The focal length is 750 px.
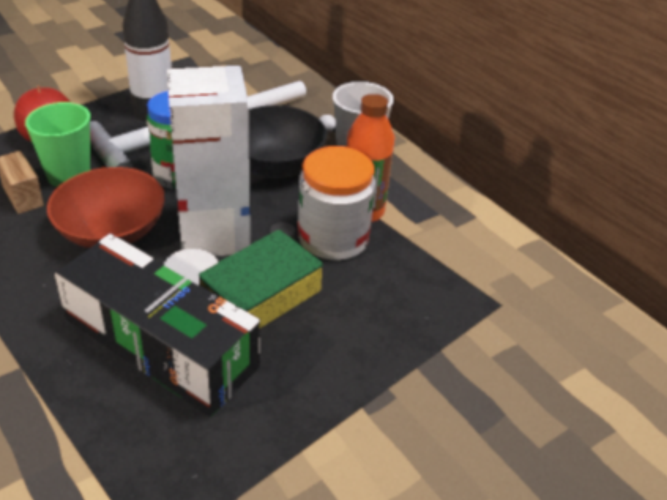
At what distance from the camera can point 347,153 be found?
0.821 m

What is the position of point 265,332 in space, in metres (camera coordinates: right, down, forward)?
(-0.069, 0.083, 0.762)

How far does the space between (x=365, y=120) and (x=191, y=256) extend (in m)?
0.243

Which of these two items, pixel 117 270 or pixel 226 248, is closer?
pixel 117 270

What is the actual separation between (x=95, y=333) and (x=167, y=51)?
17.18 inches

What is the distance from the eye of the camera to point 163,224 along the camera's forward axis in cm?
87.5

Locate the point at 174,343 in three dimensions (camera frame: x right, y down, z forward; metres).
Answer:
(-0.140, 0.082, 0.656)

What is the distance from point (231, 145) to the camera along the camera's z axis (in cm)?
74.4

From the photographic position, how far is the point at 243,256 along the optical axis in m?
0.784

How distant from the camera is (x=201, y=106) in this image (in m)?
0.707

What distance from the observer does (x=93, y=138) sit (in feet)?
3.152

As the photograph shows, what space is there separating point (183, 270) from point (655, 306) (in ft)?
2.114

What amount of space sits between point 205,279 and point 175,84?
7.85 inches

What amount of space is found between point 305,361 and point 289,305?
69mm

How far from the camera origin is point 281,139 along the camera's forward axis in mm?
1003

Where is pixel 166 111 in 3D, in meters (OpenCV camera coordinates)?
(-0.195, -0.162, 0.854)

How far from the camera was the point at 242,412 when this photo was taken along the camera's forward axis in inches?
27.12

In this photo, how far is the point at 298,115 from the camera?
993 mm

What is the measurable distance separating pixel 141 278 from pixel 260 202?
24.2cm
